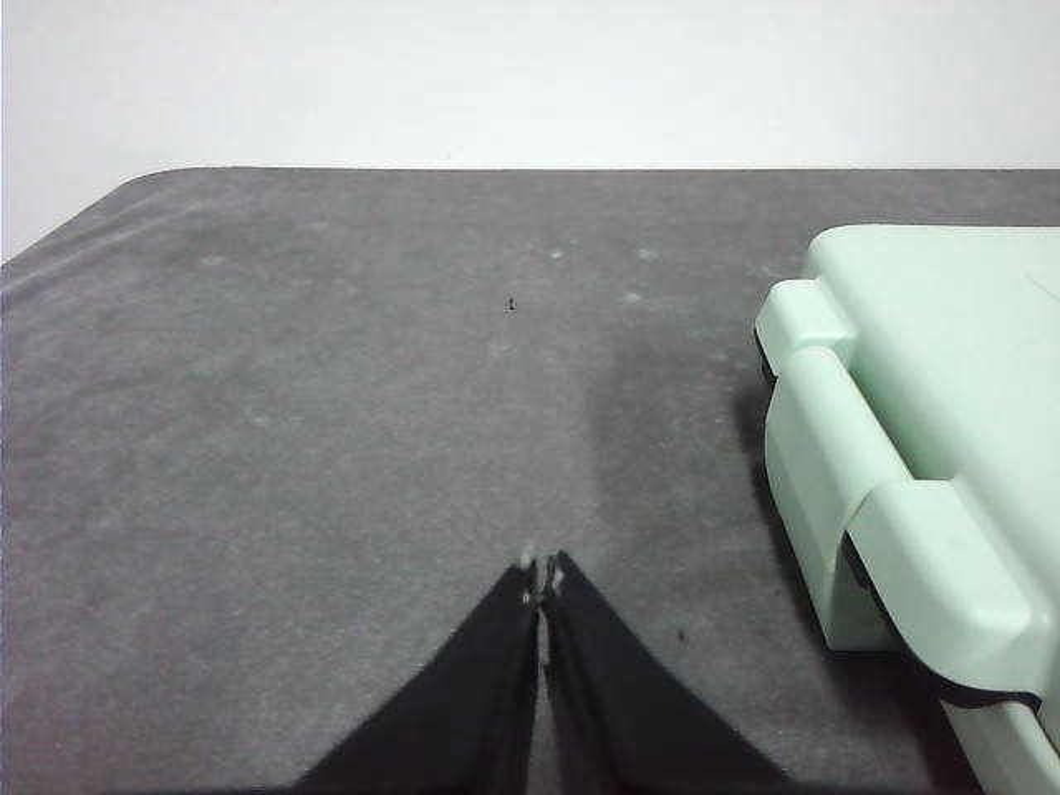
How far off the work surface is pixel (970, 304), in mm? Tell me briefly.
Pixel (970, 304) is 90mm above the work surface.
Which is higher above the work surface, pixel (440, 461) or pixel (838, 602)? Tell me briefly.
Of pixel (440, 461) and pixel (838, 602), pixel (838, 602) is higher.
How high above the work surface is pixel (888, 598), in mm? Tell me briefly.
Measured up from the work surface, pixel (888, 598) is at 64mm.
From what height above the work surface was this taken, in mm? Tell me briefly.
The camera is 209mm above the work surface.
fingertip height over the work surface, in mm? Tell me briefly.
The tool tip's height over the work surface is 116mm.
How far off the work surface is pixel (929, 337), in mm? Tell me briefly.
Pixel (929, 337) is 89mm above the work surface.
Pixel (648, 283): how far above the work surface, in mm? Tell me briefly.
Pixel (648, 283) is 0mm above the work surface.
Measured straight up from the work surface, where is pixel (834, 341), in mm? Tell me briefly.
Measured up from the work surface, pixel (834, 341) is at 76mm.
